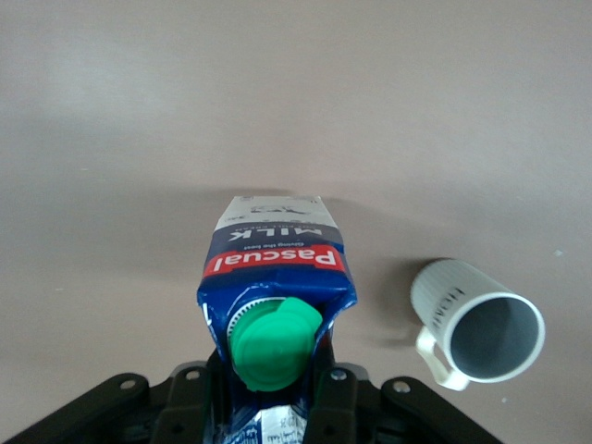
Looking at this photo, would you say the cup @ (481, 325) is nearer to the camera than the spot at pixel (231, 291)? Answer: No
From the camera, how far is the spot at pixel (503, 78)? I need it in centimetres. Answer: Maybe 33.8 centimetres.
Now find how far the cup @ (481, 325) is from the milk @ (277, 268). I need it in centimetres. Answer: About 30.3 centimetres apart.
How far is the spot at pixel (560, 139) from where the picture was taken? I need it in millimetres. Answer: Roughly 353 millimetres.
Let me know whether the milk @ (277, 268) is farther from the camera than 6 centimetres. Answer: Yes
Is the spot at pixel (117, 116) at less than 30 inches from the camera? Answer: Yes
